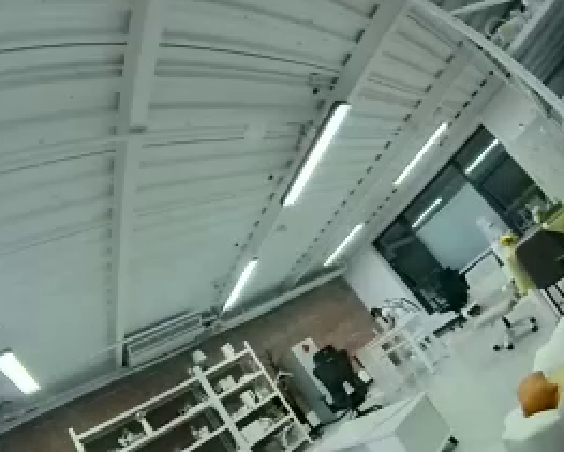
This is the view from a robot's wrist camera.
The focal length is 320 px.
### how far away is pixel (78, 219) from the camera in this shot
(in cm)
226

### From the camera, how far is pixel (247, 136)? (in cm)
241

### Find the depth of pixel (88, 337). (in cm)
347

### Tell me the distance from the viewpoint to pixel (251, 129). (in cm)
238

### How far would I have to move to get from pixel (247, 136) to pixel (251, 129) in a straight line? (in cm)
6

